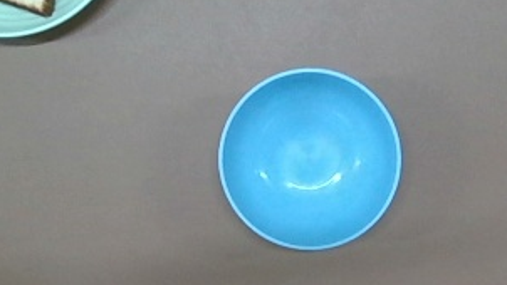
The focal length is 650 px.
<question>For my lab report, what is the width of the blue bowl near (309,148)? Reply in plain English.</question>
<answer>14.0 centimetres</answer>
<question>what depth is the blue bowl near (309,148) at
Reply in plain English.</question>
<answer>52.3 centimetres.</answer>
